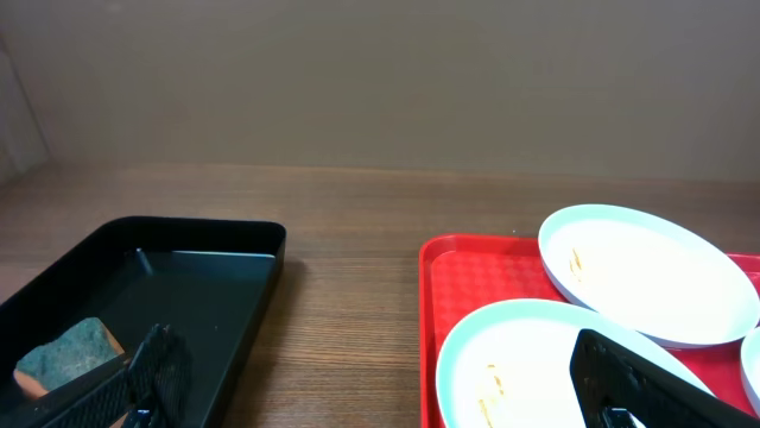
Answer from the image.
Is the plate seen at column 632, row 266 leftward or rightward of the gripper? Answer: Should be right.
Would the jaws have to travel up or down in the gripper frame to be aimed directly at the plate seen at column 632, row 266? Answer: The gripper should go down.
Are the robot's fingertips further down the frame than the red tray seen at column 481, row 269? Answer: Yes.
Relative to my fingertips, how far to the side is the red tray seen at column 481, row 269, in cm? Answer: 10 cm right, approximately.
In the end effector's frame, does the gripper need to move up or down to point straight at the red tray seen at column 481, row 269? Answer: The gripper should go down.
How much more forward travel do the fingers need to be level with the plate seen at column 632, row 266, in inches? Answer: I'd say 10 in.
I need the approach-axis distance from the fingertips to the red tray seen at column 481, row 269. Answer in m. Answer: 0.26 m or so.
